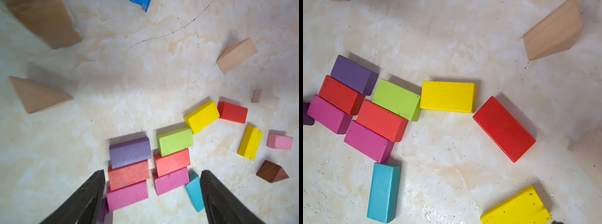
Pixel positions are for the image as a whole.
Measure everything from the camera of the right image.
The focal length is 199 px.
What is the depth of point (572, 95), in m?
0.200
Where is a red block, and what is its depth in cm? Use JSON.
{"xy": [504, 128], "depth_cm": 20.1}
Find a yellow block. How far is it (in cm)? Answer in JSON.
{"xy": [516, 217], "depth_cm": 19.1}
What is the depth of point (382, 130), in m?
0.240
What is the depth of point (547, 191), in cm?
19.9
